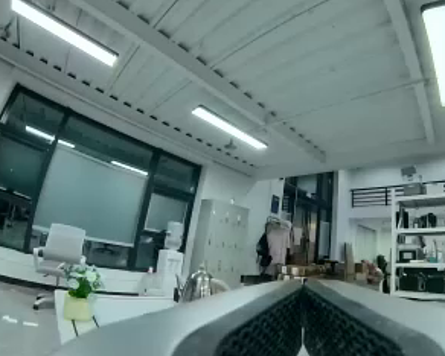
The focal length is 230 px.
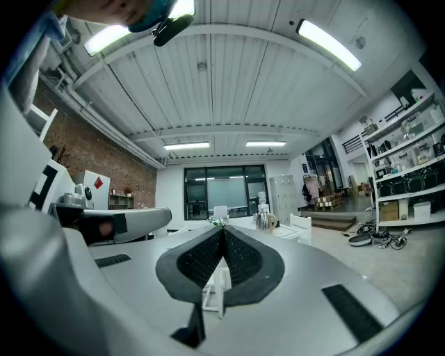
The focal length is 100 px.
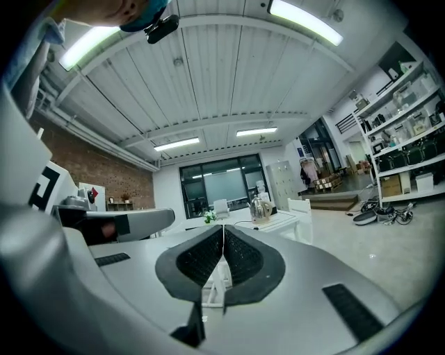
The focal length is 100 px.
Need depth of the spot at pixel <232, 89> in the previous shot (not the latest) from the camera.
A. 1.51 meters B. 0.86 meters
A.
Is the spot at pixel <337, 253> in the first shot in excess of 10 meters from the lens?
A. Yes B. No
B.
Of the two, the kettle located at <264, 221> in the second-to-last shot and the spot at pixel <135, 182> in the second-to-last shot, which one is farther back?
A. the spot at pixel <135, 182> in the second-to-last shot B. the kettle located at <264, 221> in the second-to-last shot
A.
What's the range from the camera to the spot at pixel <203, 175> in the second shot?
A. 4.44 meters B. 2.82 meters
A.
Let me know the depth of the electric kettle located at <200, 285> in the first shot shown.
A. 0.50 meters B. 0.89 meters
B.
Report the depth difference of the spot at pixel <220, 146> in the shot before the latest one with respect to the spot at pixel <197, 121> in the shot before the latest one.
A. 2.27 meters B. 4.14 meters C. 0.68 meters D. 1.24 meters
D.
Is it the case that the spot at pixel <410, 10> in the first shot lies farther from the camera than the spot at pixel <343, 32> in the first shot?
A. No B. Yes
A.
